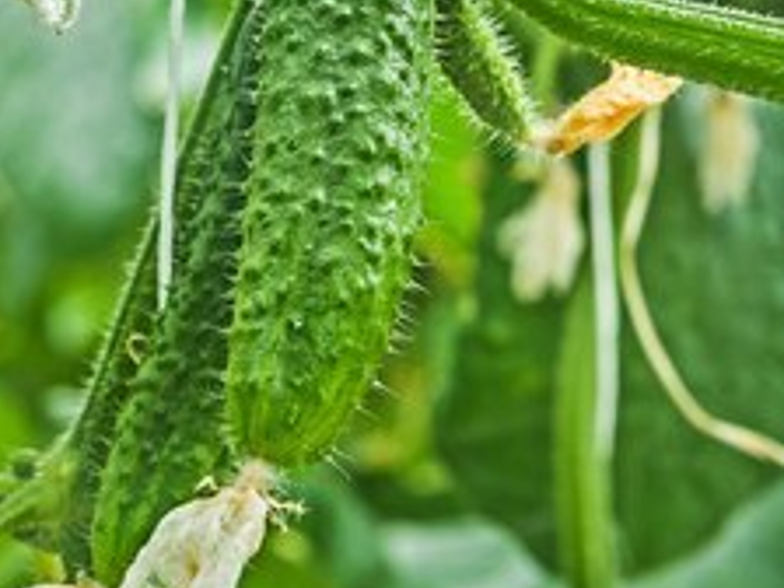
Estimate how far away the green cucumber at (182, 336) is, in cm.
64.5
